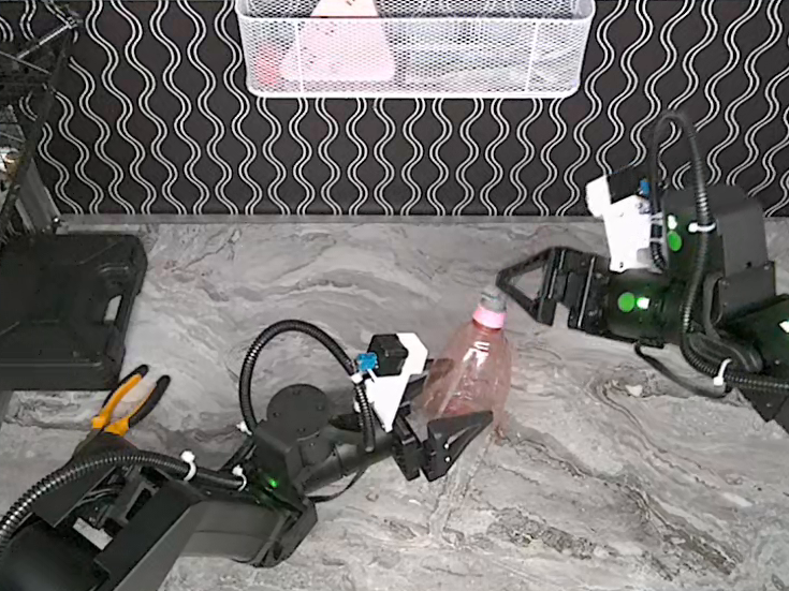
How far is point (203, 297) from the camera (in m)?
1.14
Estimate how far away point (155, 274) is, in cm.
117.2
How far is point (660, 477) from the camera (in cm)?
96.6
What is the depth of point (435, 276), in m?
1.17
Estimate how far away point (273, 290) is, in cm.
115.0
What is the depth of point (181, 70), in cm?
108.0
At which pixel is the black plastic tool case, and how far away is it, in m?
(50, 309), 1.058 m
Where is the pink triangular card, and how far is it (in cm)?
(345, 40), 89.9 cm
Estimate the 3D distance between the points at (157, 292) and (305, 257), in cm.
21.8
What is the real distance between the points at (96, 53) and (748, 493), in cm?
98.9
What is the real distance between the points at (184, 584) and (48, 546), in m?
0.42
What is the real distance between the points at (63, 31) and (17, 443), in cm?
50.1
